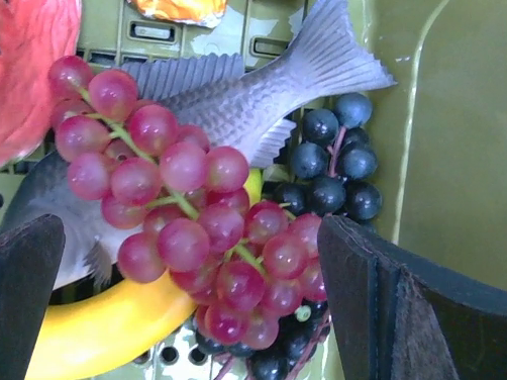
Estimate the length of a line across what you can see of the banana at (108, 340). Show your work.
Actual size ≈ 3.3 cm
Opposite edges: (93, 296), (117, 367)
Size in the image = √((117 - 93)² + (367 - 296)²) = 75 px
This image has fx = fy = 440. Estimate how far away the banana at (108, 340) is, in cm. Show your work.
Depth = focal length × actual size / size in the image = 440 × 3.3 / 75 = 19.4 cm
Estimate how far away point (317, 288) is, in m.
0.174
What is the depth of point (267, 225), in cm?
16.7
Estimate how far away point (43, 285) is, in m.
0.131
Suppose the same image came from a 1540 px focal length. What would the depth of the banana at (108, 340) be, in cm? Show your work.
Depth = focal length × actual size / size in the image = 1540 × 3.3 / 75 = 67.8 cm
